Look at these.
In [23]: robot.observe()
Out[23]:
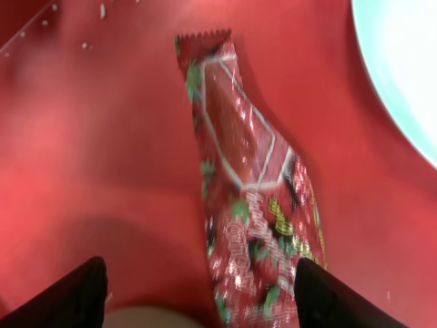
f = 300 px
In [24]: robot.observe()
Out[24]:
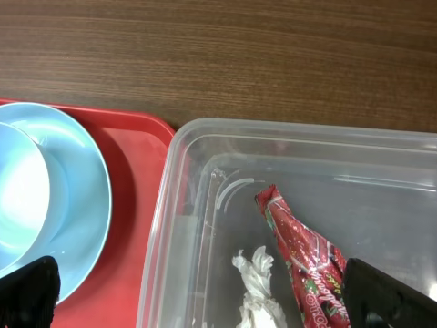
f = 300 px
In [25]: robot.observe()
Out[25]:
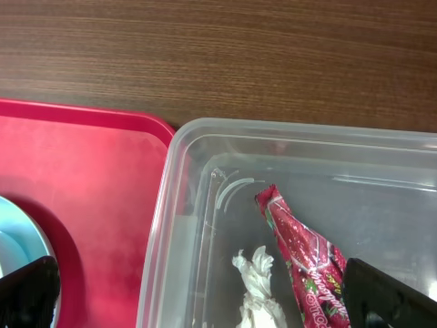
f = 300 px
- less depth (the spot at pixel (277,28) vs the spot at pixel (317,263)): spot at pixel (317,263)
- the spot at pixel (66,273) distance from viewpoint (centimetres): 24.9
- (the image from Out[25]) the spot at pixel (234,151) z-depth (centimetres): 18.5
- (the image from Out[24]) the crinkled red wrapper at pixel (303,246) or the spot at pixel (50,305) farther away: crinkled red wrapper at pixel (303,246)
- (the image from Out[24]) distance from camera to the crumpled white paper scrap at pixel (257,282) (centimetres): 21.2
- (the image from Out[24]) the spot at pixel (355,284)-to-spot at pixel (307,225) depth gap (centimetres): 14.8
